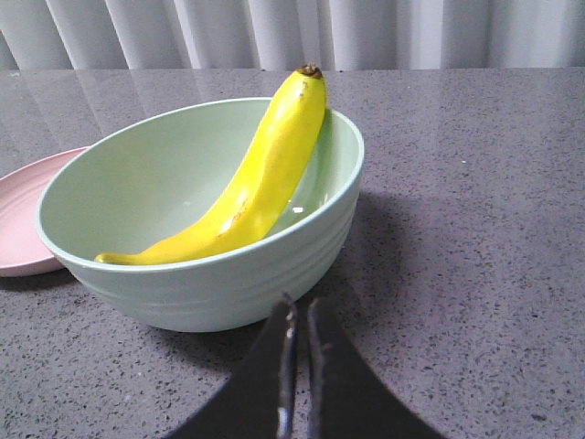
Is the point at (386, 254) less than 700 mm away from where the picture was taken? Yes.
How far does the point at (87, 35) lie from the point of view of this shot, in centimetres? The distance from the camera to the point at (87, 35) is 79.9 cm.
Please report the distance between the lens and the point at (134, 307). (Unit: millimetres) The point at (134, 307) sits 222 mm from the camera.
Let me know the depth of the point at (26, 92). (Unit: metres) The point at (26, 92) has a depth from the camera of 0.805 m.
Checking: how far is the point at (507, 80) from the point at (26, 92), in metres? The point at (507, 80) and the point at (26, 92) are 0.783 m apart.
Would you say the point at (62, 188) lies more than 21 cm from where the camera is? Yes.
